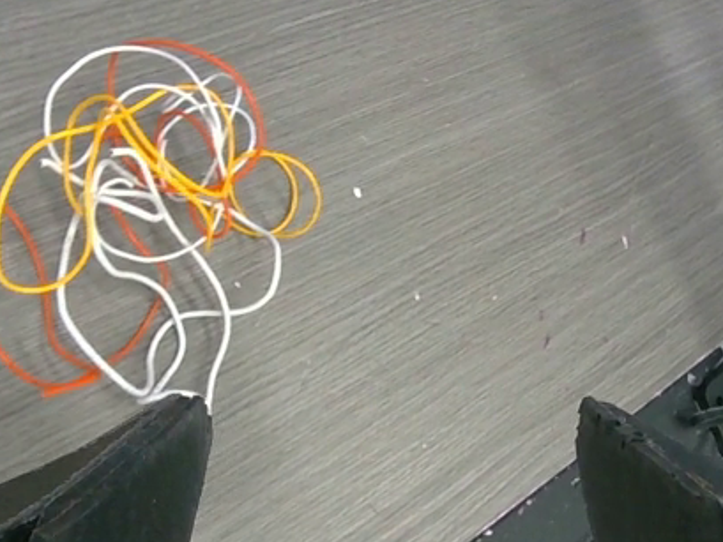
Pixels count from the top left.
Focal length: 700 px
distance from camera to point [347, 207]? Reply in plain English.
Point [347, 207] appears at a camera distance of 358 mm.
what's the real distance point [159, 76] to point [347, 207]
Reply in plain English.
The actual distance between point [159, 76] and point [347, 207] is close to 106 mm.
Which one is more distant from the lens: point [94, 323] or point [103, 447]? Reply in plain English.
Given point [94, 323] and point [103, 447], the farther one from the lens is point [94, 323].
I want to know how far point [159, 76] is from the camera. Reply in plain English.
The camera depth at point [159, 76] is 331 mm.
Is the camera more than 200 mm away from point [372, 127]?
Yes.
